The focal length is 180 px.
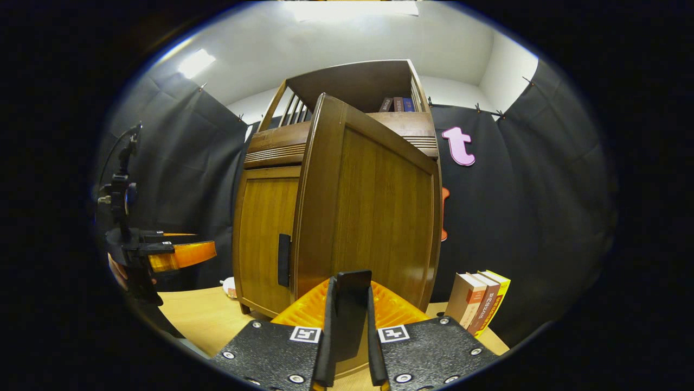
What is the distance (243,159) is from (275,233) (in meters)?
1.108

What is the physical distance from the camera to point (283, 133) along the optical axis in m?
0.488

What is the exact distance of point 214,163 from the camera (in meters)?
0.960

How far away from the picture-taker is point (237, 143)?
46.13 inches

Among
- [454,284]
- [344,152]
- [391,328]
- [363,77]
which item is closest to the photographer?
[391,328]

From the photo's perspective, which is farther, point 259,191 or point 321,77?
point 321,77

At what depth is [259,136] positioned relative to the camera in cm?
52.2

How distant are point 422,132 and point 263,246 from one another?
21.23 inches

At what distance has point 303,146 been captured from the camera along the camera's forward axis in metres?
0.448

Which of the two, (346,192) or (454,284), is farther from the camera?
(454,284)

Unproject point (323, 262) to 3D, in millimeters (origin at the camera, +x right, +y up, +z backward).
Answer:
(-22, -65, -146)

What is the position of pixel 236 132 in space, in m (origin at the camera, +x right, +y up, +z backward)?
(-0.957, 0.655, -1.152)

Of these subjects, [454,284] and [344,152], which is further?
[454,284]

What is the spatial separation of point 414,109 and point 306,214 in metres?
0.706

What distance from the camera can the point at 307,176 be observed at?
0.488 feet

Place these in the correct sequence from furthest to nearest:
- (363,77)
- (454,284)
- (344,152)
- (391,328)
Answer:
(363,77)
(454,284)
(344,152)
(391,328)

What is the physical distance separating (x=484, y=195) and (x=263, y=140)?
1073mm

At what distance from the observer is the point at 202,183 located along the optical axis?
859 mm

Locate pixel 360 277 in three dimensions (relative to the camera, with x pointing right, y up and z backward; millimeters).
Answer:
(10, -69, -122)

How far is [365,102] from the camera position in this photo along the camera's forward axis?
31.87 inches

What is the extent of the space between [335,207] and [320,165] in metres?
0.046

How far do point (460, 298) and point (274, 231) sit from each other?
59.2cm

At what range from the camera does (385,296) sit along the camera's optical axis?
10.5 centimetres
